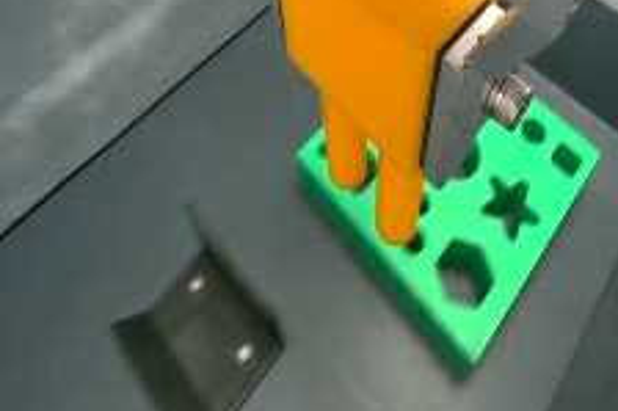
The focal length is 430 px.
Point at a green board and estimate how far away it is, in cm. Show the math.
Location: (478, 238)
Endpoints: (369, 270), (556, 116)
Size in pixels = √((556 - 369)² + (270 - 116)²) = 242 px
Real size ≈ 24.3 cm
Distance from the camera = focal length · real size / size in pixels = 430 · 24.3 / 242 = 43.2 cm
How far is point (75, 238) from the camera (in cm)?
46.6
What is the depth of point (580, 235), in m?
0.47
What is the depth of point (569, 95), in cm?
54.8
